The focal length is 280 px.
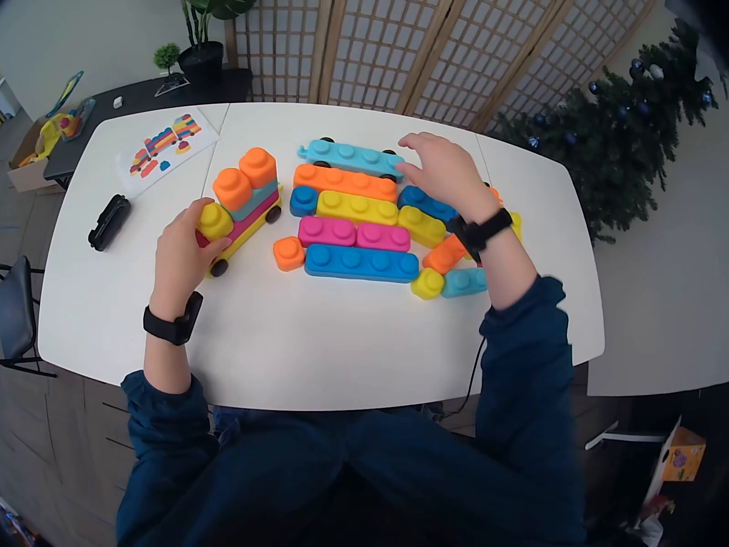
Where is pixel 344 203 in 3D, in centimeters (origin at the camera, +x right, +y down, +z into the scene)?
(-3.1, -11.1, 43.9)

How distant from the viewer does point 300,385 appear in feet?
1.305

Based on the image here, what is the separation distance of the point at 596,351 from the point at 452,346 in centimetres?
55.1

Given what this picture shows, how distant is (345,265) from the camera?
1.349 feet

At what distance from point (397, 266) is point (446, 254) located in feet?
0.306

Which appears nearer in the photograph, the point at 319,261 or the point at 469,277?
the point at 319,261

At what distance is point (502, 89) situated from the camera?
97.6cm

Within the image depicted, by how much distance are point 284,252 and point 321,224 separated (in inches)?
2.74

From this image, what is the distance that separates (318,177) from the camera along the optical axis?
0.439 m

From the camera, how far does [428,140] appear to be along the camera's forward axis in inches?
12.90

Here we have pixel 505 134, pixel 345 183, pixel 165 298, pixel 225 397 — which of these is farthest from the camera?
pixel 505 134

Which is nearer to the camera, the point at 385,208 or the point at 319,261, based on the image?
the point at 319,261

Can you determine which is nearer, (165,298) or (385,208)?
(165,298)

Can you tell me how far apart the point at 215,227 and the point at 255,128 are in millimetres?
291

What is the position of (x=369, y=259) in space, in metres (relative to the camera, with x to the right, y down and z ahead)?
(0.008, -0.020, 0.420)

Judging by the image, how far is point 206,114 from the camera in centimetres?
45.6

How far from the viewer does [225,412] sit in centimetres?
42.0

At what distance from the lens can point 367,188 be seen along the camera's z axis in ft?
1.485

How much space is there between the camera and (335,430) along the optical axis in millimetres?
358

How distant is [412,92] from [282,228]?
3.374 ft

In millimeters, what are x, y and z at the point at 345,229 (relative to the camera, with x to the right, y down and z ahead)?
(-29, -66, 425)

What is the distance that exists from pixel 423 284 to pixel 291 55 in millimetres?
1017

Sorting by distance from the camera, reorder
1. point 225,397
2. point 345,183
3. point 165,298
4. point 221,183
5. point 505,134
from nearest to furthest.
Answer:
point 165,298
point 221,183
point 225,397
point 345,183
point 505,134
